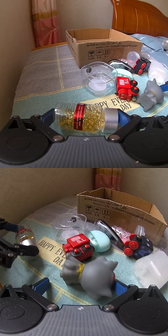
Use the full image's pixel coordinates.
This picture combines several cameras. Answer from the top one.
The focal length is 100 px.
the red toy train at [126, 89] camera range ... 19 centimetres.
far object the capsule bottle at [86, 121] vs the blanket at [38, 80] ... The blanket.
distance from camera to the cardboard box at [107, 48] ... 26 centimetres.
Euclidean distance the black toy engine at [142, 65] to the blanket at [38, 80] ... 29 centimetres.
